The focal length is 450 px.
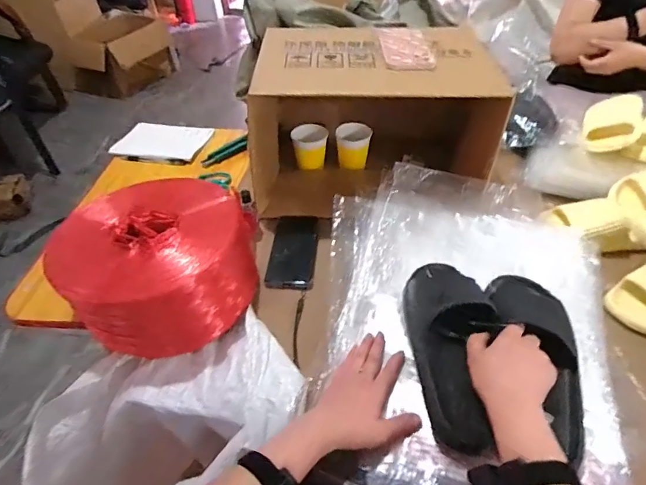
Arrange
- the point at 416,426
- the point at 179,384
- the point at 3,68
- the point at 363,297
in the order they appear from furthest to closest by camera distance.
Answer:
the point at 3,68 > the point at 363,297 > the point at 179,384 > the point at 416,426

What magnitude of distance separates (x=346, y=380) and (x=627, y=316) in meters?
0.45

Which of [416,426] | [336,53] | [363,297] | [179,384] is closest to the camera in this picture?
[416,426]

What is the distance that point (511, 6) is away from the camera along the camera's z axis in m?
2.47

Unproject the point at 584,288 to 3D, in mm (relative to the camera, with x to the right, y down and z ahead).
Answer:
(382, 67, 653)

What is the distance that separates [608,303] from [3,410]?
1.59 meters

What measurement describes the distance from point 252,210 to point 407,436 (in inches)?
17.56

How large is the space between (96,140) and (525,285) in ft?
8.36

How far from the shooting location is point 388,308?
66.3cm

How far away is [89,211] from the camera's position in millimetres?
697

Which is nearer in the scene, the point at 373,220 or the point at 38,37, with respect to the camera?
the point at 373,220

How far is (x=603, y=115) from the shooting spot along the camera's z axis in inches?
37.94

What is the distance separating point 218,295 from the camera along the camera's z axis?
612 millimetres

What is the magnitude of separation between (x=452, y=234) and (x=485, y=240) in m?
0.05

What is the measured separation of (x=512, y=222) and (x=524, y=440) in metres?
0.40

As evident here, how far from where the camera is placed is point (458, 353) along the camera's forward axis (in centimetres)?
55.0

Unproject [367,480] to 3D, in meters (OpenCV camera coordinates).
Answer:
(0.052, 0.273, 0.516)

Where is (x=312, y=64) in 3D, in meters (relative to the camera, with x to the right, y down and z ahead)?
(-0.017, -0.295, 0.749)

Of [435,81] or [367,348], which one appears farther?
[435,81]

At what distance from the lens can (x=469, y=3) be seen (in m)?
2.53

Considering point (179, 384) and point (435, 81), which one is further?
point (435, 81)

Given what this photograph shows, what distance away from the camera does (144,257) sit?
1.947 ft

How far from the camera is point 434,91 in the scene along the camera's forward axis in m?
0.70
